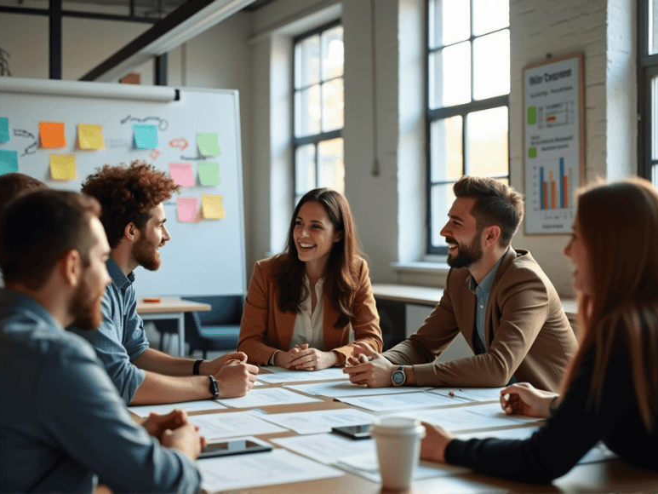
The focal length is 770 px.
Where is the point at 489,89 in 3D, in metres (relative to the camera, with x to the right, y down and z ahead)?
(1.05, -1.03, 5.04)

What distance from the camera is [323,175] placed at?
22.7ft

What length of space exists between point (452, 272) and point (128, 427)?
1678 millimetres

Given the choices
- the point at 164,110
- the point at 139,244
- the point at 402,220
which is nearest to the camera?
the point at 139,244

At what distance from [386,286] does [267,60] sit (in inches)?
118

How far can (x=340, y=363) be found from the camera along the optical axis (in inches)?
99.6

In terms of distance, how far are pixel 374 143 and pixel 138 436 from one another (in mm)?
4852

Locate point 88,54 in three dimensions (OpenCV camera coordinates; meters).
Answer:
(-2.17, -1.73, 6.90)

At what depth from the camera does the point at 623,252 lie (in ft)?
4.15

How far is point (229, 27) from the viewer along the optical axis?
292 inches

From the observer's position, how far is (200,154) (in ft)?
15.4

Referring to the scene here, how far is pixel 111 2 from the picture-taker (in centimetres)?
695

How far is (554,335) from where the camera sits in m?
2.30

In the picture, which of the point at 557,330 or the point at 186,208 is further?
the point at 186,208

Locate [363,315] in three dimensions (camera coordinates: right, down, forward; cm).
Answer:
(12, 25, 280)

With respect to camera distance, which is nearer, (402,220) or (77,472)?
(77,472)

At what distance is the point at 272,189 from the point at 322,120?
2.77 feet

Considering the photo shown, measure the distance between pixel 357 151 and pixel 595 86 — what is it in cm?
235

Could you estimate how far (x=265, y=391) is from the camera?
6.72 ft

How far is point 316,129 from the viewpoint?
6.98m

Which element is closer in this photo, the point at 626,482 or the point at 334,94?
the point at 626,482

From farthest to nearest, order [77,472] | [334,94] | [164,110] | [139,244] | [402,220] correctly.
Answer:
[334,94], [402,220], [164,110], [139,244], [77,472]

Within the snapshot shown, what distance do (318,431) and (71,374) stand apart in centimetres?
64
